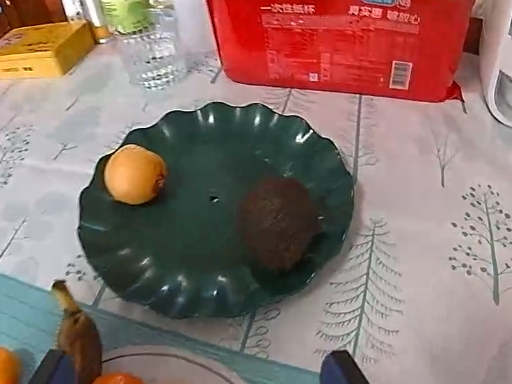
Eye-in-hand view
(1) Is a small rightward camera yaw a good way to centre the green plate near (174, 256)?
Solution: No.
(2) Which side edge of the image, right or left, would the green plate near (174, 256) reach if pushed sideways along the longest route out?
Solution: Right.
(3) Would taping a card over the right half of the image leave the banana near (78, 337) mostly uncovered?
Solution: Yes.
